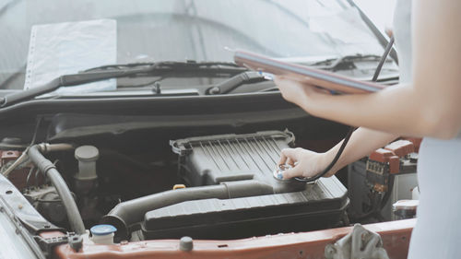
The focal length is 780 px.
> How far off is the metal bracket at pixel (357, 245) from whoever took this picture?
I'd say 5.5 ft.
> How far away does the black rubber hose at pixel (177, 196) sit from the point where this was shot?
Somewhere near 6.0 ft.
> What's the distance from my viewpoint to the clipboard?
That's 4.2 ft.
